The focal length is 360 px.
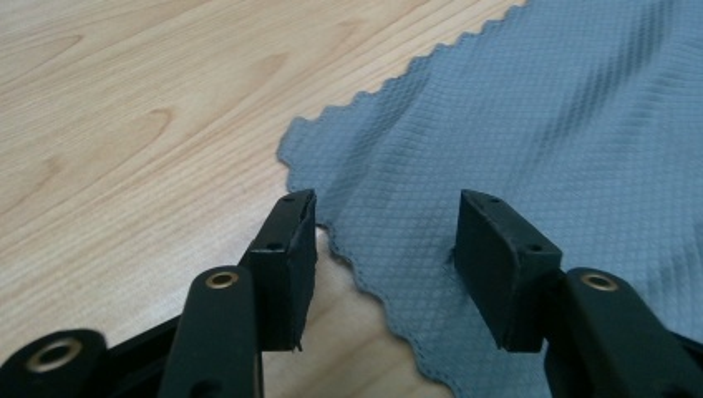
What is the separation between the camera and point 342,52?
0.150 meters

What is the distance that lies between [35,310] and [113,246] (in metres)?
0.026

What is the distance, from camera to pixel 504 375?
8.2 centimetres

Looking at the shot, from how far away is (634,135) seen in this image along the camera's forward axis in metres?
0.109

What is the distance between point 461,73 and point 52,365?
14.5cm

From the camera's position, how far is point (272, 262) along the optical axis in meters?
0.069

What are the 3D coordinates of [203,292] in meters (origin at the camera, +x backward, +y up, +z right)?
(-0.063, -0.016, -0.026)

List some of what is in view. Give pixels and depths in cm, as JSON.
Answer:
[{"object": "cloth", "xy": [531, 125], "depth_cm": 11.5}]

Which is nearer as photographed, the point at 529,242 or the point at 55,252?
the point at 529,242

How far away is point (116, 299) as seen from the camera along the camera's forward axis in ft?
0.350

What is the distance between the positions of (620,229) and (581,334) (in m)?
0.055

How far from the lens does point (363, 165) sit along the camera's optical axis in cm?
10.6

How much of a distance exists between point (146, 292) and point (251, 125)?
6.6 centimetres

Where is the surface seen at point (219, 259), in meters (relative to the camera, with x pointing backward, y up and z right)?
(-0.111, -0.019, -0.041)

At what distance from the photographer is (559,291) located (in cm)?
6.7

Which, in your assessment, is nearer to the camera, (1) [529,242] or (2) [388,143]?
(1) [529,242]

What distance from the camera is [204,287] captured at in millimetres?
64

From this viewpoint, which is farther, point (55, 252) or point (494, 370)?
point (55, 252)
